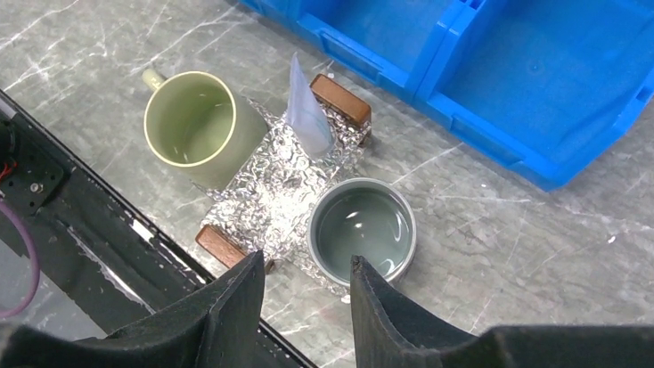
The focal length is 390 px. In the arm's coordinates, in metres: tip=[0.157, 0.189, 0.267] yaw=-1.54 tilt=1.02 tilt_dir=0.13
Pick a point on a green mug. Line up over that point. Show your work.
Green mug: at (206, 128)
Where the gripper would land: (357, 265)
Error right in the image: about -0.164 m
Error up in the image: about 0.151 m
Image right, in the arm's axes = (cos(yaw), sin(yaw)) = (cos(-1.54), sin(-1.54)) = (0.031, -1.000)
Image up, in the arm's axes = (-sin(yaw), cos(yaw)) = (1.000, 0.031)
Move = error right * image right + error up * image up = -0.164 * (0.031, -1.000) + 0.151 * (1.000, 0.031) = (0.146, 0.169) m
Target = tip + move = (0.157, 0.189) + (0.146, 0.169) = (0.303, 0.358) m
Distance to move = sqrt(0.146^2 + 0.169^2) = 0.223 m
Lined up already (within 0.02 m)? 0.223 >= 0.02, so no
